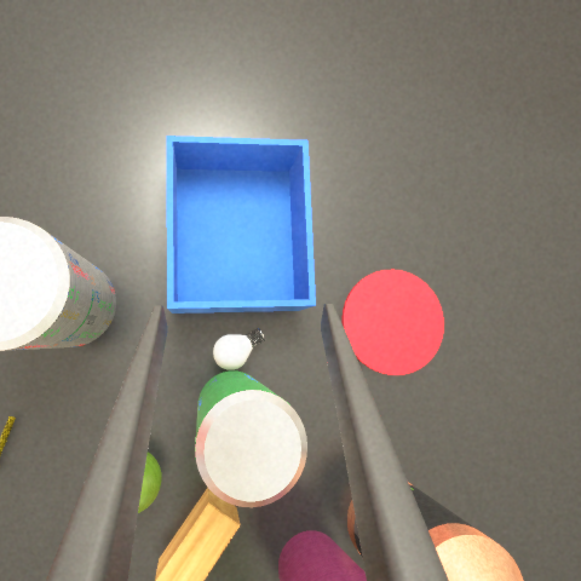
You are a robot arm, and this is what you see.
how far from the coaster at column 393, row 322 are the gripper tips right now
A rough figure will do. Use a full sentence.
Answer: The distance from the fingertips to the coaster at column 393, row 322 is 25 cm.
If the gripper were to line up with the bolt at column 0, row 446, would it shift left or right? Use a full sentence.
Answer: With the gripper as reference, the bolt at column 0, row 446 sits to the left.
How far to the left or right of where the gripper is pointing is the can at column 16, row 288? A rough figure will do. Use a full sentence.
Answer: With respect to the gripper tips, the lateral displacement of the can at column 16, row 288 is 11 cm to the left.
Closer to the jaws, the can at column 247, row 441 or is it the bulb at column 236, row 349? Use a full sentence.
Answer: Looking at the can at column 247, row 441 and the bulb at column 236, row 349, the one closer to the robot's fingers is the can.
Forward gap along the approach axis between gripper tips and the bolt at column 0, row 446? A rough figure will do. Use a full sentence.
Answer: For the fingertips to be even with the bolt at column 0, row 446, the arm must advance 6 cm.
How far should you strafe to line up with the block at column 199, row 540? A rough figure will do. Use a full sentence.
Answer: Taken left-right from the claw, the block at column 199, row 540 is located 3 cm to the left.
Left or right: which way must the jaws travel to line up with the surface at column 108, row 93? Use a full sentence.
Answer: Relative to my fingers, the surface at column 108, row 93 is on my left.
